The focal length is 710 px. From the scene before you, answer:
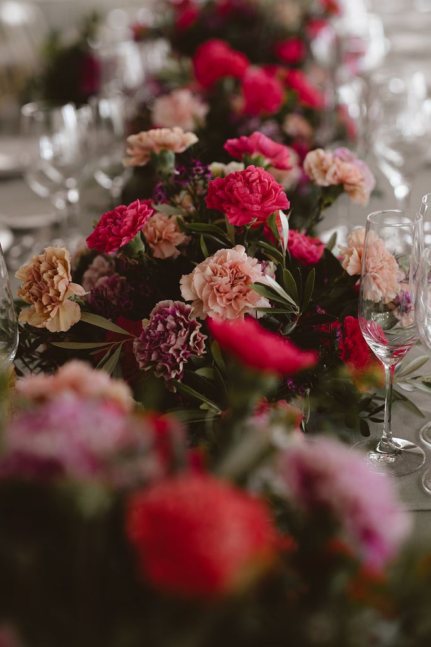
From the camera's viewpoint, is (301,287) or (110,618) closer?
(110,618)

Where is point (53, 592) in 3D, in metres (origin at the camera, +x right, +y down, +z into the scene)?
(-0.08, 0.14, 0.37)

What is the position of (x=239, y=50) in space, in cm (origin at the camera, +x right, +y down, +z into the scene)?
(8, -87, 225)

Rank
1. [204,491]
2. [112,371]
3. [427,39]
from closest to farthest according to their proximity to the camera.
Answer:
[204,491] < [112,371] < [427,39]

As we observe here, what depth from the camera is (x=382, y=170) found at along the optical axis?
5.56 feet

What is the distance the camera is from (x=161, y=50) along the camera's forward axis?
7.93ft

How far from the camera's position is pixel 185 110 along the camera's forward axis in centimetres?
176

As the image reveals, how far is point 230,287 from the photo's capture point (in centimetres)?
79

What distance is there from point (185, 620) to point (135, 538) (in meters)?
0.05

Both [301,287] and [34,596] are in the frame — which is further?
[301,287]

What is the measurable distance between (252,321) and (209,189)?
18 centimetres

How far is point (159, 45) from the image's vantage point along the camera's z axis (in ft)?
7.97

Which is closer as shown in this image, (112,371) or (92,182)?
(112,371)

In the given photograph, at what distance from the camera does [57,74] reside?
2488 millimetres

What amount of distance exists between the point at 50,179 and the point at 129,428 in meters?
1.24

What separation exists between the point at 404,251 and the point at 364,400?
0.20 metres

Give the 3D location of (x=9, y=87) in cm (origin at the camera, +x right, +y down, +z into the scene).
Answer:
(-78, -89, 266)

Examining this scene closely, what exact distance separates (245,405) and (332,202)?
0.70m

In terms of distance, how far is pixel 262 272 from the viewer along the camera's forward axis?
83cm

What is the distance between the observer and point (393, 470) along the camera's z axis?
2.76 ft

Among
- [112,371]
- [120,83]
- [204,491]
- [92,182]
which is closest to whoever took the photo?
[204,491]

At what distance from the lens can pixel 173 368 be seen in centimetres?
80

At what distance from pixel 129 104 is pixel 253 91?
49 centimetres
